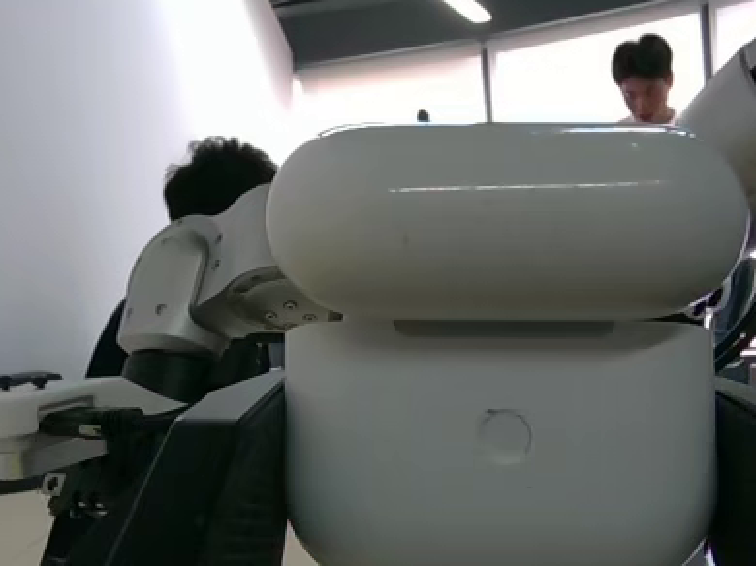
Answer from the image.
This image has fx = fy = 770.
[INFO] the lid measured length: 2 in
